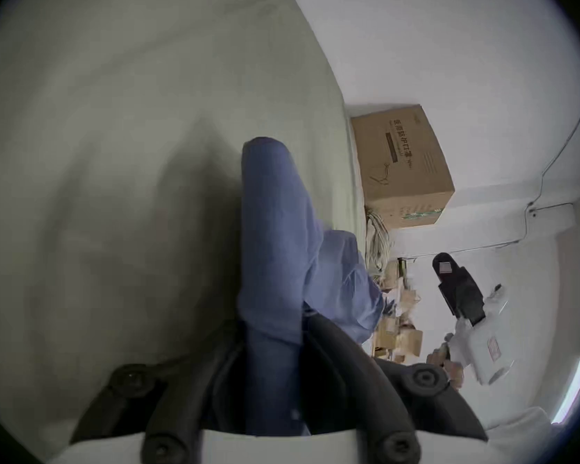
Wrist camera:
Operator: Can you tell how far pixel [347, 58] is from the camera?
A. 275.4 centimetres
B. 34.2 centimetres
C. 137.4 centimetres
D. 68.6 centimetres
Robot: D. 68.6 centimetres
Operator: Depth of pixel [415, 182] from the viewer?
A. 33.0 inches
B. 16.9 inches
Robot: A. 33.0 inches
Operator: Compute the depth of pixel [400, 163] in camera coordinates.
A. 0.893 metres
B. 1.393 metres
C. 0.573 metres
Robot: A. 0.893 metres
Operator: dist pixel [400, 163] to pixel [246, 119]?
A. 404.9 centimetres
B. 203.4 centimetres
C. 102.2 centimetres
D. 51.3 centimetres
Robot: C. 102.2 centimetres
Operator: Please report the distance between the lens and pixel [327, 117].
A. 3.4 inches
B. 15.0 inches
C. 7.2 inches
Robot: B. 15.0 inches
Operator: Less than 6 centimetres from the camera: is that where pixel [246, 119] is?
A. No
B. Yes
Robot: A. No
